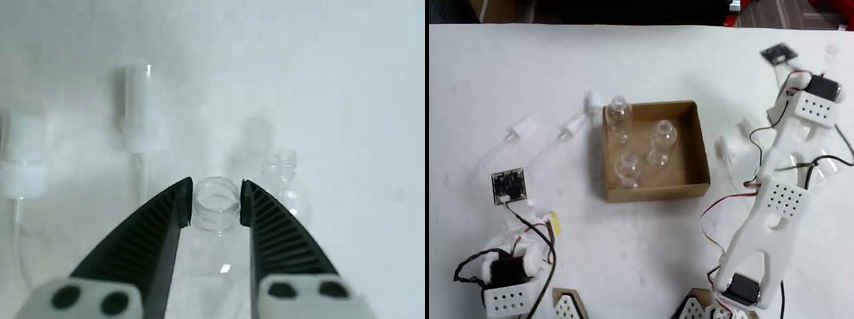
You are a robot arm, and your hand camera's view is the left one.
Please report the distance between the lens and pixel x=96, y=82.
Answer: Somewhere near 15.3 cm.
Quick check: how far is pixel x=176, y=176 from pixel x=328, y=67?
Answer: Somewhere around 10.7 cm.
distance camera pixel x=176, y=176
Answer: It's about 17.2 cm away.
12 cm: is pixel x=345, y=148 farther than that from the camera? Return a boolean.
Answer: True
